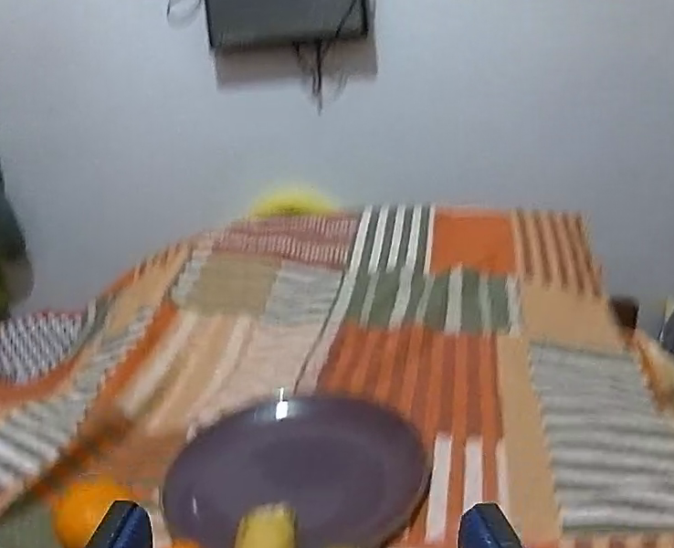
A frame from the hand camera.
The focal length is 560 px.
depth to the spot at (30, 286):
1.67 m
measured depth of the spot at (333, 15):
1.26 m
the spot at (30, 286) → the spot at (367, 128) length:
1.17 m
